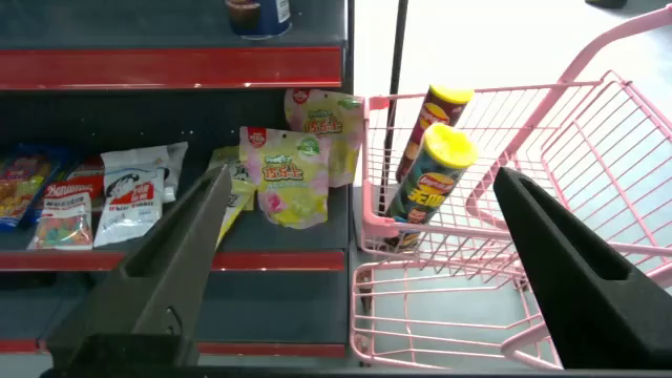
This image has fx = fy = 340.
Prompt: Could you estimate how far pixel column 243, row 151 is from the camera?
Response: 63.6 centimeters.

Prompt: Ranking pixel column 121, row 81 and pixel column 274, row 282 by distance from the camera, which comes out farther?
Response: Pixel column 274, row 282.

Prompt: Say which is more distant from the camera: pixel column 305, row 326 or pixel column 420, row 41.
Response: Pixel column 420, row 41.

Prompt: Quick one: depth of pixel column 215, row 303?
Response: 100.2 centimeters.

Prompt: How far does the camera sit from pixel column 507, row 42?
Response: 239.3 centimeters.

